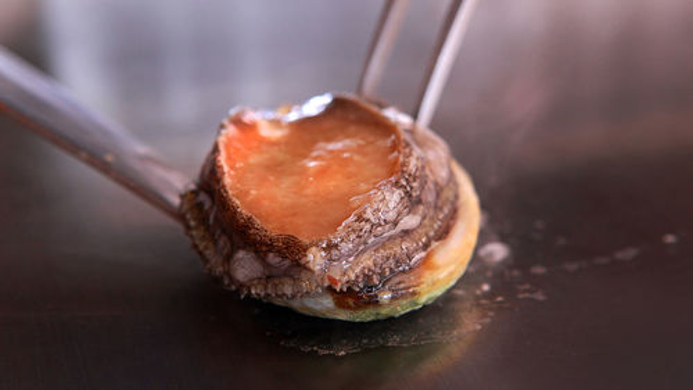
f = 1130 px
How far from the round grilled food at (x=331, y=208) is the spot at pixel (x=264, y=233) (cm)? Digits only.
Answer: 2.1
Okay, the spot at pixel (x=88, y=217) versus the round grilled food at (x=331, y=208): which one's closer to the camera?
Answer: round grilled food at (x=331, y=208)
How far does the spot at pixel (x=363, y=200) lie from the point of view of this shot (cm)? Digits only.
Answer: 32.2
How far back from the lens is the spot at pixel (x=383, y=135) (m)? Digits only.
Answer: 0.348
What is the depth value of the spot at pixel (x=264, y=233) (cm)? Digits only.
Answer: 31.3
